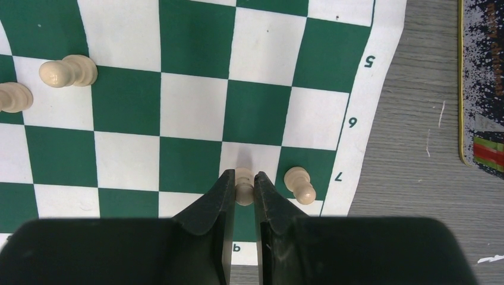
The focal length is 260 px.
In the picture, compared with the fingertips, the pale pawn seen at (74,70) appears higher.
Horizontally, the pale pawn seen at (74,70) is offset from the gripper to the left.
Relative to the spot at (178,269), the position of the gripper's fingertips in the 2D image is higher.
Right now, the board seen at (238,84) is 53 millimeters from the gripper tips.
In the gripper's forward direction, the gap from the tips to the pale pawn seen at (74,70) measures 23 millimeters.
